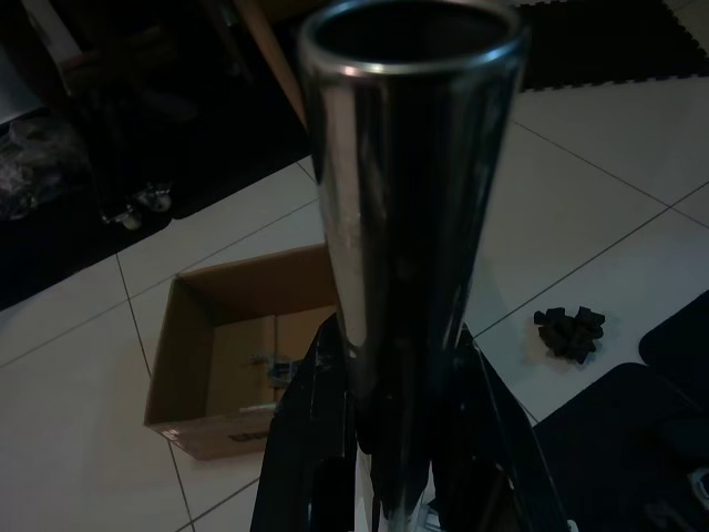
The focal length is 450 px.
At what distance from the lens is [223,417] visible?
631 mm

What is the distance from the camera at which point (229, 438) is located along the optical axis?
2.226ft

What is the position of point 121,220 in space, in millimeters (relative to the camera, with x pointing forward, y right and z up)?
(1089, -574, 112)

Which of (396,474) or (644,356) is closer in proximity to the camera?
(396,474)

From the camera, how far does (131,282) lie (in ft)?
3.380

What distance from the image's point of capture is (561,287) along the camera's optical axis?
80.0 cm

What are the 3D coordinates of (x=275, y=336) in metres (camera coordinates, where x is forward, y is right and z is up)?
(0.852, -0.148, -0.138)

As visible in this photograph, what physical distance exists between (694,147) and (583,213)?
30.0cm

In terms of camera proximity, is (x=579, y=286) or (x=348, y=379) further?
(x=579, y=286)

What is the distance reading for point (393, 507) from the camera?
0.091 meters

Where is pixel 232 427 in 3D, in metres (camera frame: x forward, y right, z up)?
(0.643, -0.176, -0.239)

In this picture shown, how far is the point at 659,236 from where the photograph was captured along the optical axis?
2.687ft

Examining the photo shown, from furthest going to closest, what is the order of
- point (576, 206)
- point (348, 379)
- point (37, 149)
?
point (37, 149), point (576, 206), point (348, 379)

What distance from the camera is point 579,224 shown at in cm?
87.4

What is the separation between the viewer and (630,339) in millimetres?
713

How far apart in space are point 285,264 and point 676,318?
66.5 cm

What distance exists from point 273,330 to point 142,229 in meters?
0.520

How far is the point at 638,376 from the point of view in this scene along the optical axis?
67.4 centimetres

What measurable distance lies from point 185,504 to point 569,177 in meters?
0.976

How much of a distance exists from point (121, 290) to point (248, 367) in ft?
1.369

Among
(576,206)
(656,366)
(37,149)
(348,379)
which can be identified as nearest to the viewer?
(348,379)

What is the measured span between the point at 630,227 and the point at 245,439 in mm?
806

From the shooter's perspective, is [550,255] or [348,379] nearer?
[348,379]
